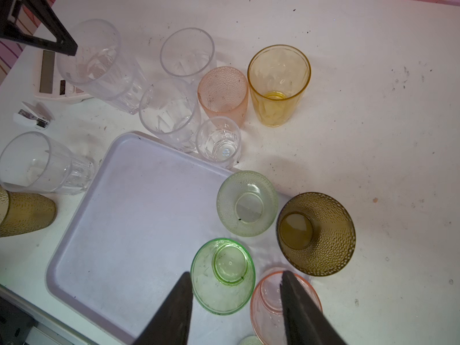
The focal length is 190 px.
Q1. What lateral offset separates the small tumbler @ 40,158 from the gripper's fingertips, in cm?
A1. Left 31.2 cm

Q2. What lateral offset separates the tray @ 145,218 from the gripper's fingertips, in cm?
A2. Left 14.1 cm

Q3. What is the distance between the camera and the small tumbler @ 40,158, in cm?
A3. 31.6 cm

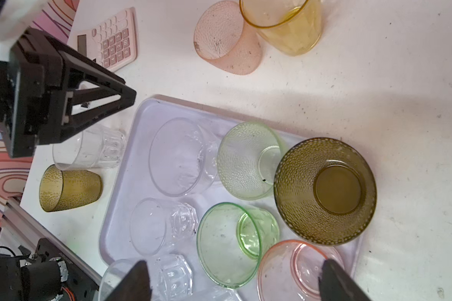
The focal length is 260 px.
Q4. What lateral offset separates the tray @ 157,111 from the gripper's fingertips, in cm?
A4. Left 12.2 cm

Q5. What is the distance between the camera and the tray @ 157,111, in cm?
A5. 44.3 cm

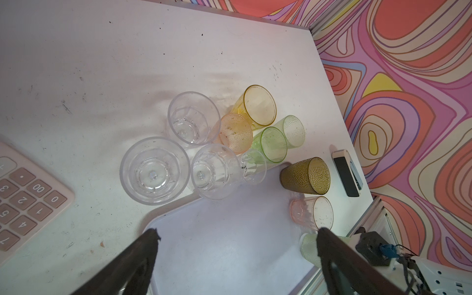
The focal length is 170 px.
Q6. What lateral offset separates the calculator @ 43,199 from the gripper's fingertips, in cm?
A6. Left 24.5 cm

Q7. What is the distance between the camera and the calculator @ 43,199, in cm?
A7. 20.9 cm

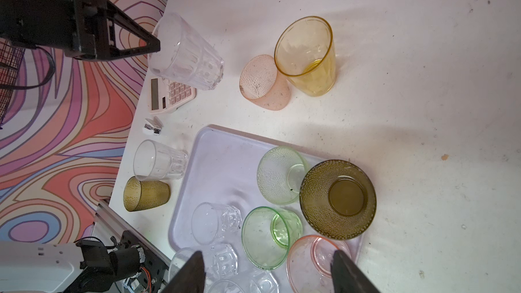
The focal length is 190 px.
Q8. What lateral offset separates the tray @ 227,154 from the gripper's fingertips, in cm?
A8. Left 7.6 cm

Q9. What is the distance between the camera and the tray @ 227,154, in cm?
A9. 41.2 cm

